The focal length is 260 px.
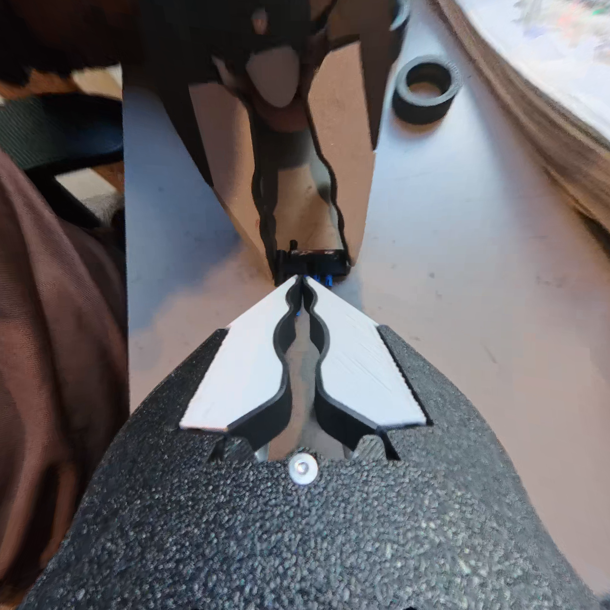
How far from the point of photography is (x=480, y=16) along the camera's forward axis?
0.177 m

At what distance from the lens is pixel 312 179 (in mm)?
187

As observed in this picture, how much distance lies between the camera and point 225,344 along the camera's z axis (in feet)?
0.289

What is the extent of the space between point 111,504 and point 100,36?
0.330m

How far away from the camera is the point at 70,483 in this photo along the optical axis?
18.2cm

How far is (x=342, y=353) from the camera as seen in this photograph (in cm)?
8.5

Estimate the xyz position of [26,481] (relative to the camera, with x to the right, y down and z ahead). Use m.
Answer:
(-0.177, 0.112, 0.162)

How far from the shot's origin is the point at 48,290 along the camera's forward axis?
187 mm

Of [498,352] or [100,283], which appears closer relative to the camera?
[498,352]

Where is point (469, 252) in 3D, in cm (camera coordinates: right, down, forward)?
(10.6, -3.4, 16.4)

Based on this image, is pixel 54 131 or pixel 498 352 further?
pixel 54 131

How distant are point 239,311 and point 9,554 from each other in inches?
8.33

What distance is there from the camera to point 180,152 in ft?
0.671

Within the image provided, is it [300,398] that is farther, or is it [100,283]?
[100,283]

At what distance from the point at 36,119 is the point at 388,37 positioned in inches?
13.54

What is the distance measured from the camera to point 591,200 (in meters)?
0.150

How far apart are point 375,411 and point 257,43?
14.5cm
